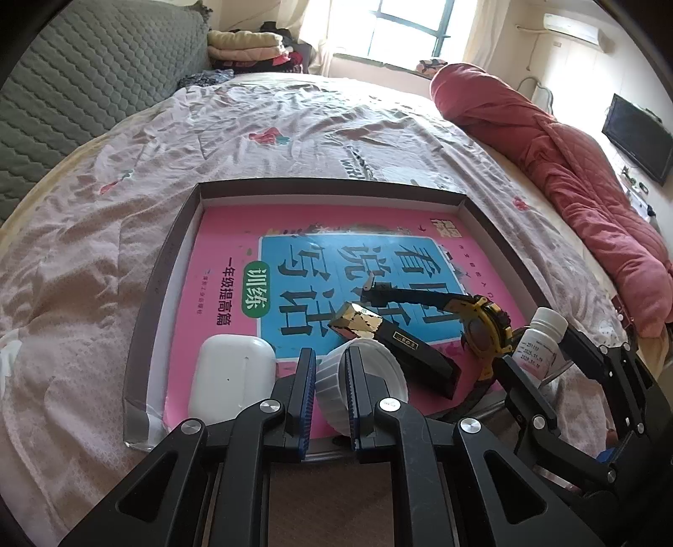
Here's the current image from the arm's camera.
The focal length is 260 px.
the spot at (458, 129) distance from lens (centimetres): 64.3
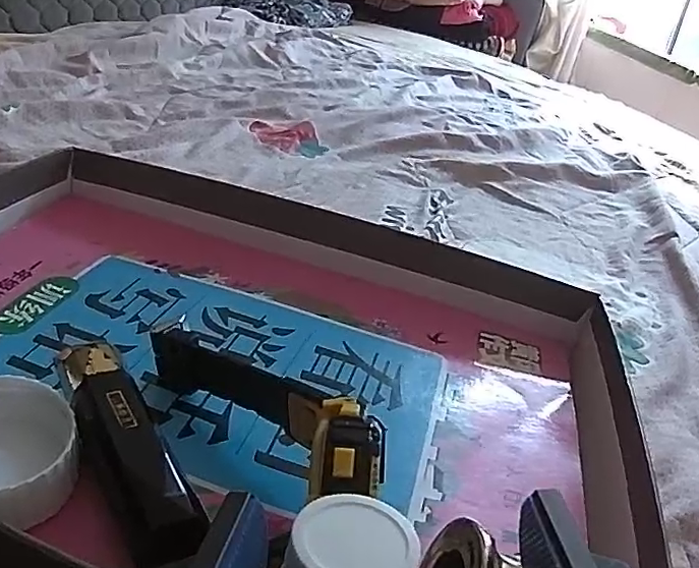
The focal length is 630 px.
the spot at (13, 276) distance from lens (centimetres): 25.4
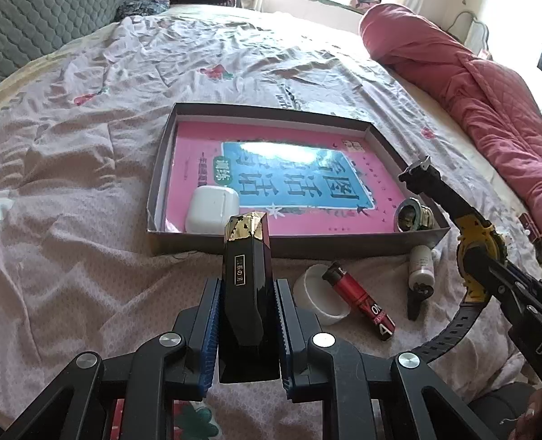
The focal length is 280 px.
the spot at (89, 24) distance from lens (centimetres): 69.3
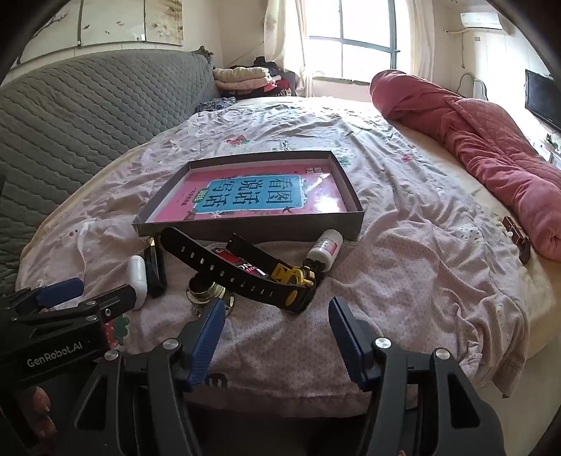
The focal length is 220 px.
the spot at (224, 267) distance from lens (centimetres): 13.7
